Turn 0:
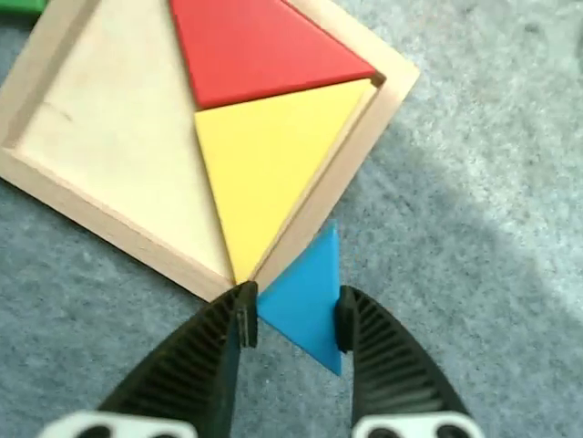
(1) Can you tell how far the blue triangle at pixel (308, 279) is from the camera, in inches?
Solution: 4.7 inches.
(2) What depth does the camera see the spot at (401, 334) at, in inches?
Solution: 3.9 inches.
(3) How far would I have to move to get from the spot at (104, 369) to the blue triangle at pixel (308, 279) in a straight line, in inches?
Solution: 4.2 inches.
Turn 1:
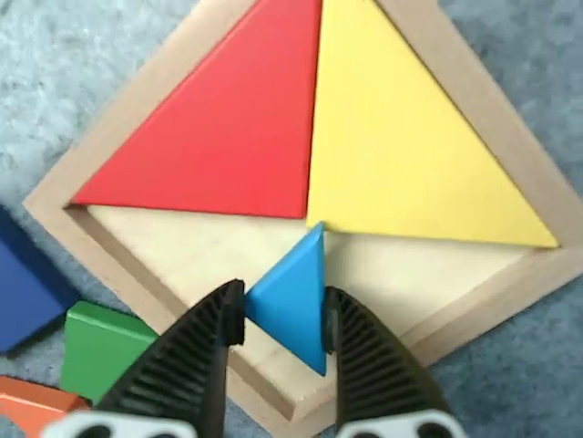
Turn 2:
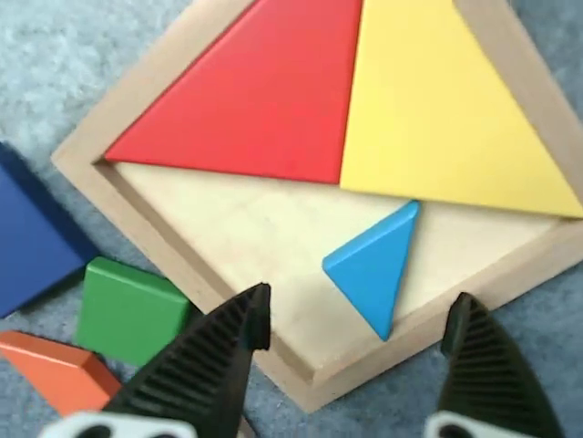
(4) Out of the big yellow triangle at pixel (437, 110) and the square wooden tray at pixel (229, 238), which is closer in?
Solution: The big yellow triangle.
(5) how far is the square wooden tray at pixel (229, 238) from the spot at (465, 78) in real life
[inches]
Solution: 3.2 inches.
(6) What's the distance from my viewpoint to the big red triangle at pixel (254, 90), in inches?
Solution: 4.2 inches.
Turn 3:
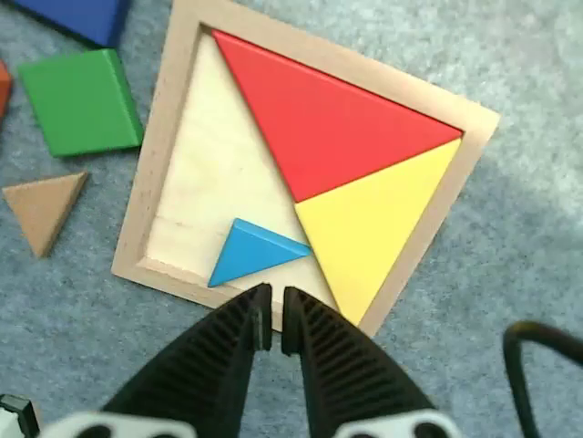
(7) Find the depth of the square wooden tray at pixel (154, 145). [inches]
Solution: 6.1 inches.
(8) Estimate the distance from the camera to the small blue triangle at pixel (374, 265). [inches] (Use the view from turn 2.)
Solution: 4.8 inches.
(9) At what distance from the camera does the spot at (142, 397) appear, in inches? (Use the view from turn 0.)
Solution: 3.1 inches.
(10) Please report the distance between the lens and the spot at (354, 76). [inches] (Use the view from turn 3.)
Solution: 5.8 inches.
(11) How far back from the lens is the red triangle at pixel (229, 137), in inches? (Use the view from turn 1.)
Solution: 4.2 inches.
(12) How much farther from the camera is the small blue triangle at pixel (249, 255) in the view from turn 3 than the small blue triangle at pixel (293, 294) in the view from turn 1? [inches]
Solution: 2.6 inches.
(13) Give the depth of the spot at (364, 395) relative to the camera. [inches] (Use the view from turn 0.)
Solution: 3.3 inches.
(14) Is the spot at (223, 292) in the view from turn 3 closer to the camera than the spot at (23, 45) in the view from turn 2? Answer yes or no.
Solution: No.
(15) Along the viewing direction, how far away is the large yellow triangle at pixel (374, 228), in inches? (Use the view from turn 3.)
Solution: 6.6 inches.
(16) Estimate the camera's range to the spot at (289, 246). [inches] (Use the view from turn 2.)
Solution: 5.1 inches.
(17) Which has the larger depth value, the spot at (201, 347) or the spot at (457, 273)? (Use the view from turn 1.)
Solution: The spot at (457, 273).
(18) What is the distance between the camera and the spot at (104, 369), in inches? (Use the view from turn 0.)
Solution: 6.6 inches.
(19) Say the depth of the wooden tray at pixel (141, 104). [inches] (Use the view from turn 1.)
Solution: 4.2 inches.
